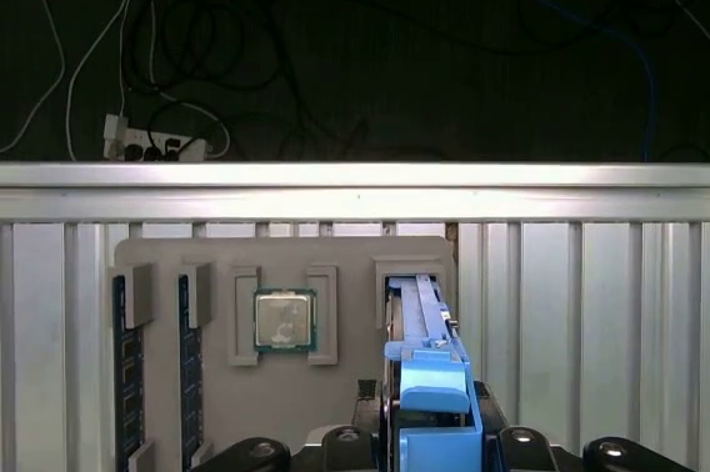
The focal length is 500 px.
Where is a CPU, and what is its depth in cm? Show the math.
Position in the image: (284, 319)
Edges: (254, 319), (315, 319)
Span in the image = 315 - 254 = 61 px
Real span ≈ 3.6 cm
Depth = focal length × real span / span in the image = 500 × 3.6 / 61 = 29.5 cm
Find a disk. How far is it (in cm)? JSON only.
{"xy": [421, 307], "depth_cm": 20.3}
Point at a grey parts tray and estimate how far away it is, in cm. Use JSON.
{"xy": [289, 415], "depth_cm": 30.7}
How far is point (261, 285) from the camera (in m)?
0.302
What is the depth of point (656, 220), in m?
0.321
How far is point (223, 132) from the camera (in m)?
1.138
